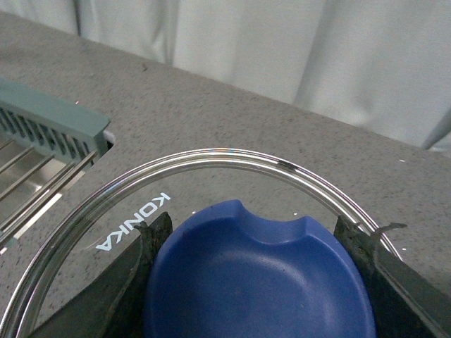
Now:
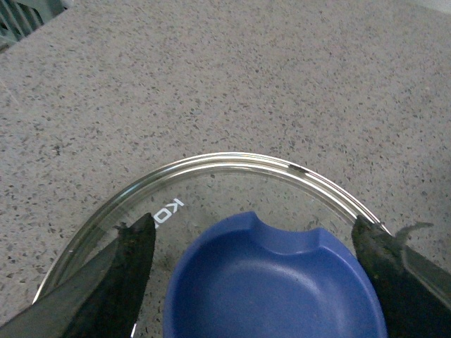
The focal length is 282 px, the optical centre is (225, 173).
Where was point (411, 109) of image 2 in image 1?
hidden
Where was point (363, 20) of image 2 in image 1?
[332, 148]
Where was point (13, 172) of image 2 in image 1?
hidden
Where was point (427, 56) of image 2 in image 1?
[380, 180]
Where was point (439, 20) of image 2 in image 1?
[389, 145]
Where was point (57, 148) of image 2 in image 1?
hidden
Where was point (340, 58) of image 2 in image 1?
hidden
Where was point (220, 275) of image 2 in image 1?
moved
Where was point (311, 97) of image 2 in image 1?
hidden
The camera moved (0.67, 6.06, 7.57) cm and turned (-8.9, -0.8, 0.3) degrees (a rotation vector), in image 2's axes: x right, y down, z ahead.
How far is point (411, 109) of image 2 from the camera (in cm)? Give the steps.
Match in image 1: hidden, so can't triangulate
Depth by eye ≈ 20.4 cm
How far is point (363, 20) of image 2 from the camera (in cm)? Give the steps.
Match in image 1: (332, 148)
Lens distortion: small
With the camera's turn undone = (332, 148) rotated by (8.9, 0.8, -0.3) degrees = (339, 102)
Parallax in y = 102 − 20 = 82 px
Pixels from centre = 102 − 173 = -71 px
Depth = (focal length × move down − pixels from centre × move ahead) ÷ parallax = (282 × 6.06 − (-71) × 7.57) ÷ 82 = (1708.92 − (-537.47)) ÷ 82 = 2246.39 ÷ 82 = 27.4 cm
